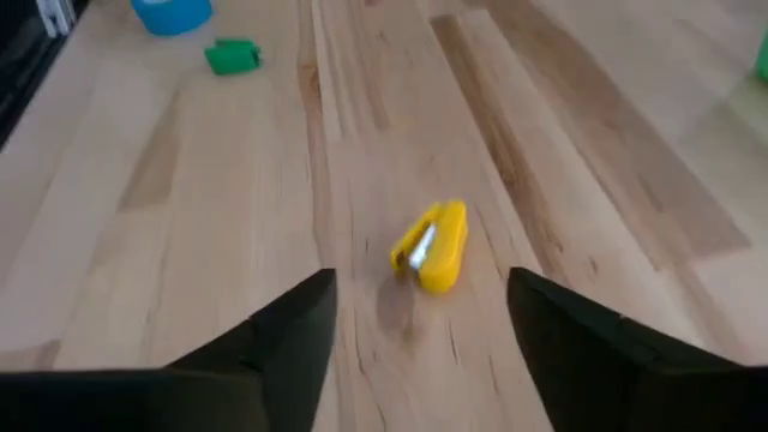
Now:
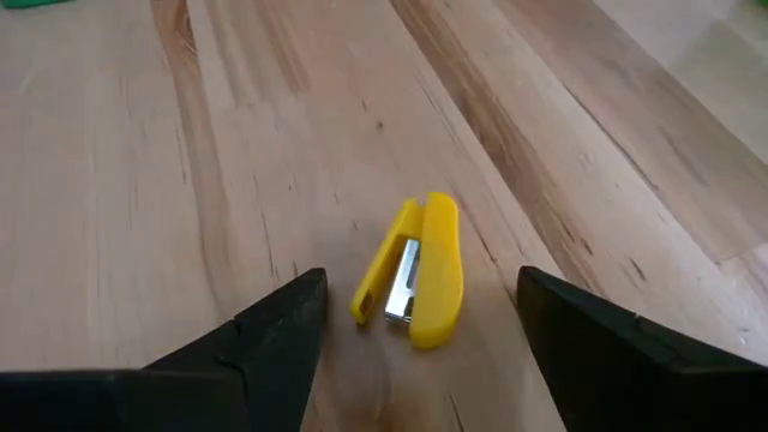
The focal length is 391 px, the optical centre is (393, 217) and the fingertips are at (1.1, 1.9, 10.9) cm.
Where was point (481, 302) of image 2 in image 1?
[478, 272]
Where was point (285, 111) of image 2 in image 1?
[372, 141]
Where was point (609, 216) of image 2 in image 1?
[580, 228]
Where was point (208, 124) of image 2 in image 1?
[324, 149]
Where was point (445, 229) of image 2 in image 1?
[455, 219]
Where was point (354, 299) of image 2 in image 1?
[392, 255]
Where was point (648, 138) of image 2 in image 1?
[626, 179]
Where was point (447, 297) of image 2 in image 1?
[446, 258]
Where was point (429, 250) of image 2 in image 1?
[441, 230]
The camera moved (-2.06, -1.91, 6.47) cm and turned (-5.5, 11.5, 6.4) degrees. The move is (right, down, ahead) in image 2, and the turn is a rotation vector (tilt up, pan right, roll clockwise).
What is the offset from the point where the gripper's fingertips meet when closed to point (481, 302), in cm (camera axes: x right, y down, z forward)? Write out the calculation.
In image 1: (478, 272)
Lens distortion: small
Corrected for the turn = (478, 272) rotated by (5.5, -11.5, -6.4) degrees = (401, 228)
Parallax in x = 401 − 481 = -80 px
Pixels from centre = 401 − 393 = 8 px
Depth = (focal length × move right − pixels from centre × move ahead) / parallax = (391 × (-2.06) − 8 × 6.47) / (-80) = (-805.46 − 51.76) / (-80) = -857.22 / (-80) = 10.7 cm
Right of the camera = (x − centre x) × depth / focal length = (481 − 393) × 10.7 / 391 = 2.4 cm
Down from the camera = (y − centre y) × depth / focal length = (302 − 217) × 10.7 / 391 = 2.3 cm
From the fingertips = (right, down, depth) − fingertips = (2.4, 2.3, 10.7) − (1.1, 1.9, 10.9) = (1.3, 0.4, -0.2) cm
Between the fingers? yes
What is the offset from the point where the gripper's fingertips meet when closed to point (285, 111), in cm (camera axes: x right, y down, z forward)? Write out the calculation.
In image 1: (372, 141)
Lens distortion: small
Corrected for the turn = (372, 141) rotated by (5.5, -11.5, -6.4) degrees = (279, 105)
Parallax in x = 279 − 285 = -6 px, too small to triangulate
Estimated depth ≈ 14.5 cm
Right of the camera = (x − centre x) × depth / focal length = (285 − 393) × 14.5 / 391 = -4.0 cm
Down from the camera = (y − centre y) × depth / focal length = (111 − 217) × 14.5 / 391 = -3.9 cm
From the fingertips = (right, down, depth) − fingertips = (-4.0, -3.9, 14.5) − (1.1, 1.9, 10.9) = (-5.1, -5.8, 3.6) cm
Between the fingers? no
